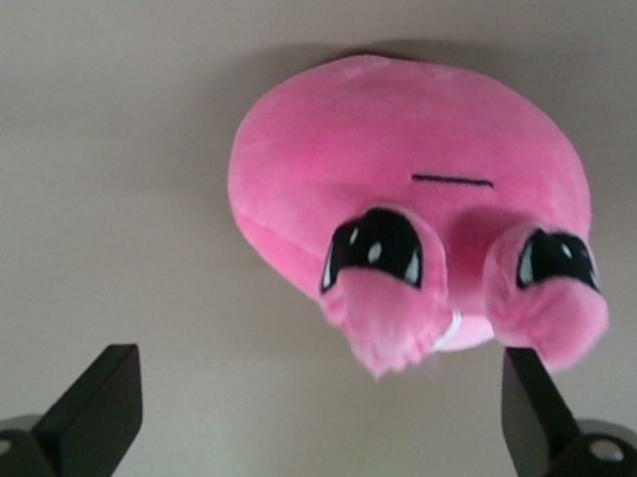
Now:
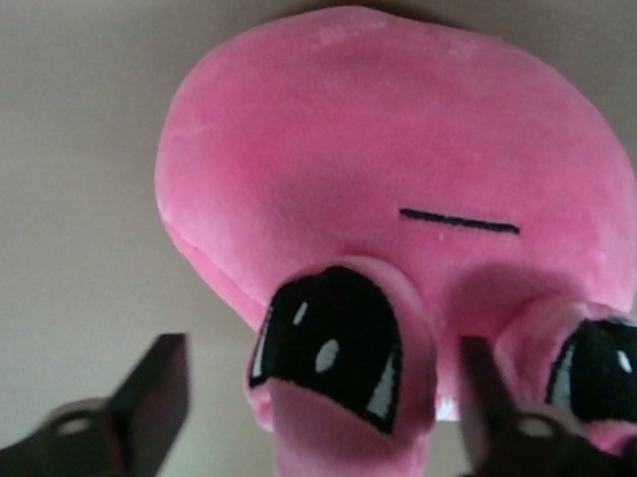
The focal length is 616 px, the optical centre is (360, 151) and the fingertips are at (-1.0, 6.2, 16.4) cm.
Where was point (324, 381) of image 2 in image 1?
[375, 264]
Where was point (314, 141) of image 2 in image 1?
[350, 136]
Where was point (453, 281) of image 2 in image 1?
[452, 219]
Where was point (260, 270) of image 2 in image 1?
[318, 231]
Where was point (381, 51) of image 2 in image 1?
[388, 78]
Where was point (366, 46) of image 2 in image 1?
[378, 76]
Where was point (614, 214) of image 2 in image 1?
[561, 177]
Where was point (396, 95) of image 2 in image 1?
[402, 104]
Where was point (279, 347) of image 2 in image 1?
[342, 257]
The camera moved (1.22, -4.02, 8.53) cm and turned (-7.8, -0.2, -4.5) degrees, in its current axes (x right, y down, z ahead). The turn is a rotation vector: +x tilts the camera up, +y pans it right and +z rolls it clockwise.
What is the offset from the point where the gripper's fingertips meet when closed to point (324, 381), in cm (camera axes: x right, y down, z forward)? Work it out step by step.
Match in image 1: (375, 264)
Lens distortion: small
With the camera's turn undone = (375, 264) rotated by (7.8, 0.2, 4.5) degrees = (371, 180)
Shift in y = 180 − 381 = -201 px
Pixels from centre = 180 − 151 = 29 px
Depth = (focal length × move down − pixels from centre × move ahead) / shift = (616 × (-4.02) − 29 × 8.53) / (-201) = (-2476.32 − 247.37) / (-201) = -2723.69 / (-201) = 13.6 cm
Right of the camera = (x − centre x) × depth / focal length = (324 − 360) × 13.6 / 616 = -0.8 cm
Down from the camera = (y − centre y) × depth / focal length = (381 − 151) × 13.6 / 616 = 5.1 cm
From the fingertips = (right, down, depth) − fingertips = (-0.8, 5.1, 13.6) − (-1.0, 6.2, 16.4) = (0.2, -1.1, -2.8) cm
Would closing now pinch that exact spot? maybe
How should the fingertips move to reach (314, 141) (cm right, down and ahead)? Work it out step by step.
Match in image 1: (350, 136)
Lens distortion: small
With the camera's turn undone = (350, 136) rotated by (7.8, 0.2, 4.5) degrees = (357, 51)
Shift in y = 51 − 141 = -90 px
Pixels from centre = 51 − 151 = -100 px
Depth = (focal length × move down − pixels from centre × move ahead) / shift = (616 × (-4.02) − (-100) × 8.53) / (-90) = (-2476.32 − (-853)) / (-90) = -1623.32 / (-90) = 18.0 cm
Right of the camera = (x − centre x) × depth / focal length = (314 − 360) × 18.0 / 616 = -1.3 cm
Down from the camera = (y − centre y) × depth / focal length = (141 − 151) × 18.0 / 616 = -0.3 cm
From the fingertips = (right, down, depth) − fingertips = (-1.3, -0.3, 18.0) − (-1.0, 6.2, 16.4) = (-0.3, -6.5, 1.6) cm
Would closing now pinch that exact spot? no
